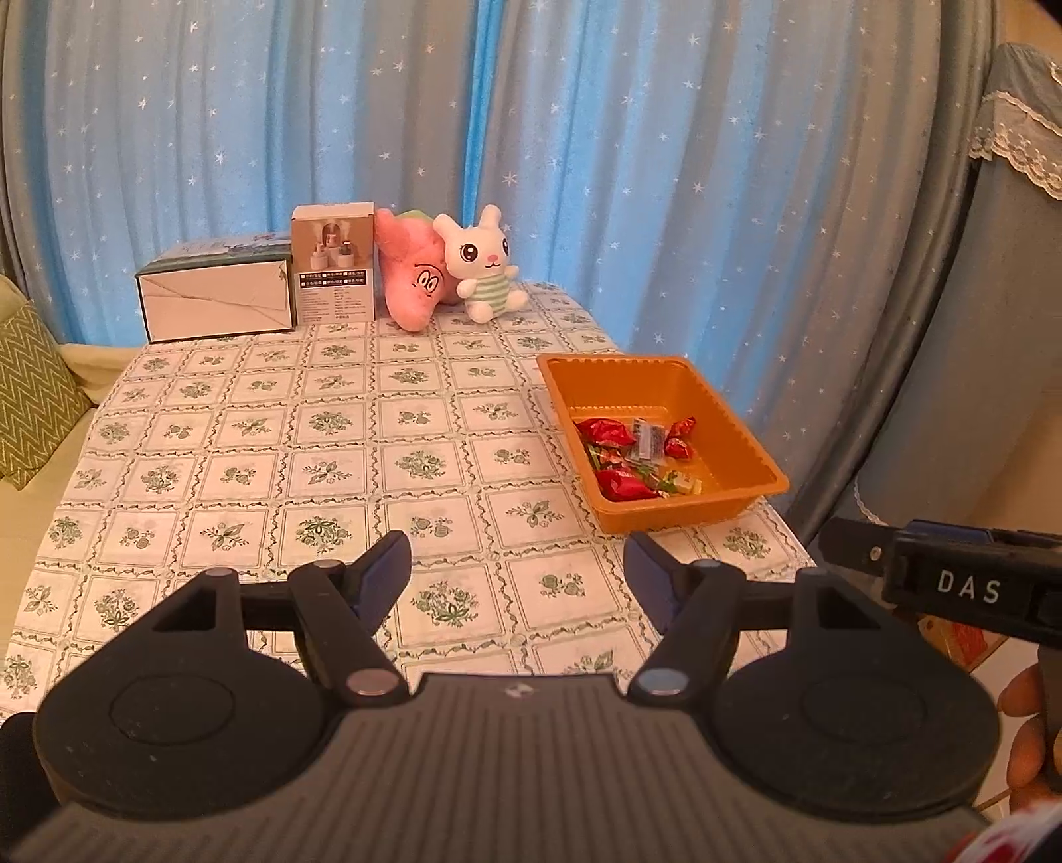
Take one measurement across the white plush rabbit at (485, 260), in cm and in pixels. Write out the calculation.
Actual size ≈ 10.2 cm
Edges: (450, 272), (508, 253)
Apparent size = √((508 − 450)² + (272 − 253)²) = 61 px
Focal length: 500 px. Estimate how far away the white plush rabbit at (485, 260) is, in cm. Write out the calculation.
Distance = focal length × actual size ÷ apparent size = 500 × 10.2 ÷ 61 = 83.6 cm
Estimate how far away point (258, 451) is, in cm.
50.9
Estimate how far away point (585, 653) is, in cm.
35.9
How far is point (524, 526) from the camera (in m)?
0.468
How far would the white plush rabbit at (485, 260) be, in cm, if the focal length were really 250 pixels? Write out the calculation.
Distance = focal length × actual size ÷ apparent size = 250 × 10.2 ÷ 61 = 41.8 cm
